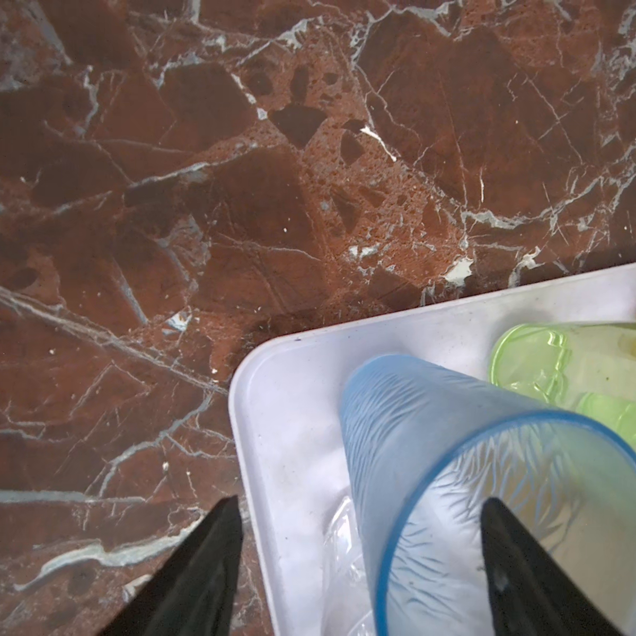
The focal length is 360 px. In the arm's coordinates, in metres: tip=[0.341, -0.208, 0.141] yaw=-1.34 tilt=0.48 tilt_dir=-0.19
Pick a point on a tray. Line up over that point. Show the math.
Tray: at (291, 376)
Spot straight below the gripper: (322, 398)
Error right in the picture ≈ -0.018 m
Error up in the picture ≈ 0.014 m
Picture right, in the arm's axes = (cos(yaw), sin(yaw)) = (cos(-1.34), sin(-1.34)) = (0.229, -0.973)
Picture up, in the arm's axes = (-sin(yaw), cos(yaw)) = (0.973, 0.229)
Move = error right × picture right + error up × picture up = -0.018 × (0.229, -0.973) + 0.014 × (0.973, 0.229) = (0.010, 0.021) m
Target = tip + move = (0.341, -0.208) + (0.010, 0.021) = (0.351, -0.187) m
Length of the move = √(0.010² + 0.021²) = 0.023 m
Lined up before moving (within 0.02 m)? 0.023 ≥ 0.02, so no
